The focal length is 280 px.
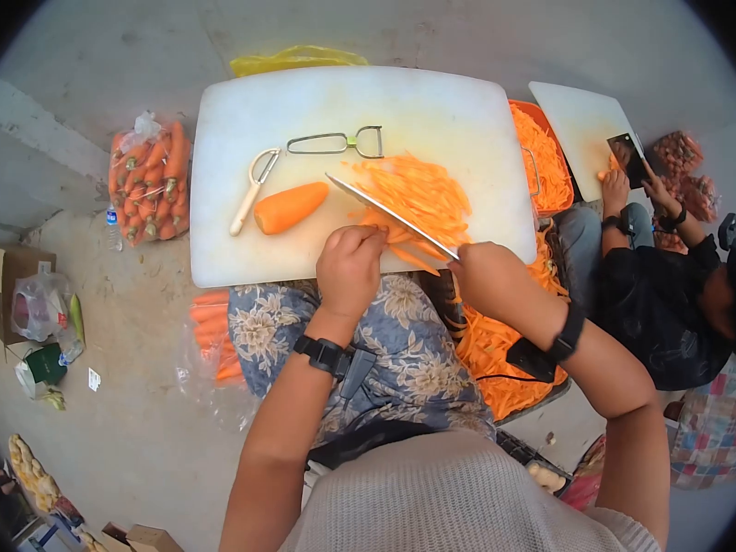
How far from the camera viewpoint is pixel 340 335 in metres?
0.342

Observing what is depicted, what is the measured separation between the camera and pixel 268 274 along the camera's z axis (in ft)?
1.283

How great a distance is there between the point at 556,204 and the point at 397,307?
0.496 metres

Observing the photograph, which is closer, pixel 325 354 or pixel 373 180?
pixel 325 354

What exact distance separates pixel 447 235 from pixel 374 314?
0.519ft

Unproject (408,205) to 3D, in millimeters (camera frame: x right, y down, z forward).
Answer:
(57, -100, 387)

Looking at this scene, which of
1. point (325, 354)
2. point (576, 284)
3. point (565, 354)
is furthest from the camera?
point (576, 284)

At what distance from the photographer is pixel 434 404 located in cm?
41.1

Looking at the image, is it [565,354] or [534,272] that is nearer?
[565,354]

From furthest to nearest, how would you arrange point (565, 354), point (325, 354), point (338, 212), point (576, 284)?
point (576, 284), point (338, 212), point (325, 354), point (565, 354)

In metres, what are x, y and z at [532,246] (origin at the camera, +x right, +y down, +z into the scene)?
(0.276, -0.053, 0.418)

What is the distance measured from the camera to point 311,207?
0.376m

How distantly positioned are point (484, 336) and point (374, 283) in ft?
1.194

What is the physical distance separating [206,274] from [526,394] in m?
0.733

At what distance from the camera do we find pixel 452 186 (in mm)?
399

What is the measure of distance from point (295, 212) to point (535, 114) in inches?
25.79

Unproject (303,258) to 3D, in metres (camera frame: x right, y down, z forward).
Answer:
(-0.089, -0.025, 0.387)

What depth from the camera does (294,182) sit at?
385mm

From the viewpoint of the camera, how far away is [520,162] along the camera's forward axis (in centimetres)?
42.0

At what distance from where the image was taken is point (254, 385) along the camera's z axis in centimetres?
39.5

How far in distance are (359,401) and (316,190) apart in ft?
1.079

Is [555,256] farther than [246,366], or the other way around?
[555,256]

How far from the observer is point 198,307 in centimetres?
59.1
